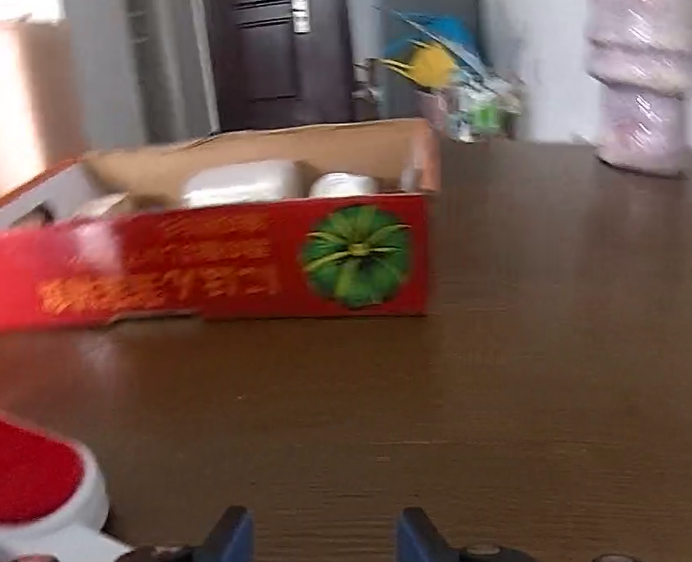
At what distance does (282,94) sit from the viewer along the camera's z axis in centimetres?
479.2

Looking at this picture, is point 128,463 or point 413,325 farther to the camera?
point 413,325

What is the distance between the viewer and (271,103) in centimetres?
483.4

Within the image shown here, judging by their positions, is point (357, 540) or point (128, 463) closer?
point (357, 540)

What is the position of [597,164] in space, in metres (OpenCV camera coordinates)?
(0.274, -0.135, 0.626)

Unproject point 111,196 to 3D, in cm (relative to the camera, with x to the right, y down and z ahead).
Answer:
(-22.1, -8.5, 55.1)

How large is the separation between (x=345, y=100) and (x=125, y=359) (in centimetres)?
471.0

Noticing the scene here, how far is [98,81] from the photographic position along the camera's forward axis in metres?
2.966

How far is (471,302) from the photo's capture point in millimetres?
344

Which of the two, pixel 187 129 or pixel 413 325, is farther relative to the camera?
pixel 187 129

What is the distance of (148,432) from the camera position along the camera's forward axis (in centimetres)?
25.7

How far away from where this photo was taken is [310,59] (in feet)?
15.309

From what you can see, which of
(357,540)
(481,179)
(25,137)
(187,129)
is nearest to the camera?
(357,540)

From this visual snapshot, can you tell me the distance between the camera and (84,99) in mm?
2828

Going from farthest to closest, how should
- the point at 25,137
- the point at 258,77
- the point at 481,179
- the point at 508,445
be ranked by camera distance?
the point at 258,77 > the point at 25,137 > the point at 481,179 > the point at 508,445

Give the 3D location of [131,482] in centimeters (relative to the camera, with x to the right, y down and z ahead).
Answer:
(-8.7, 7.9, 22.7)

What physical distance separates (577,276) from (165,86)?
4.071 metres

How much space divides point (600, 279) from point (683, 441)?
0.520 ft

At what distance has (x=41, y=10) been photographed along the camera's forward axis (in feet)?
8.151

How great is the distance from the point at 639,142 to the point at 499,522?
0.528 meters

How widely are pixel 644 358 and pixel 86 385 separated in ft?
0.940

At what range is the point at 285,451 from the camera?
24.0cm

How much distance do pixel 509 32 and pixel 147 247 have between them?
232.3cm
